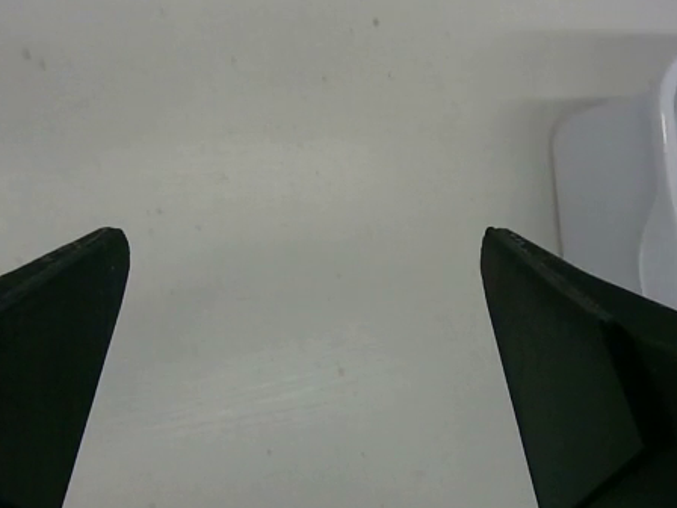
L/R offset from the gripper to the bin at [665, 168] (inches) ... right: 9.5
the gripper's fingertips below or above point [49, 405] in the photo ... above
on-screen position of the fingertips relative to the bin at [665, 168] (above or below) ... below
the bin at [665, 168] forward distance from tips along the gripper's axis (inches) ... 7.0
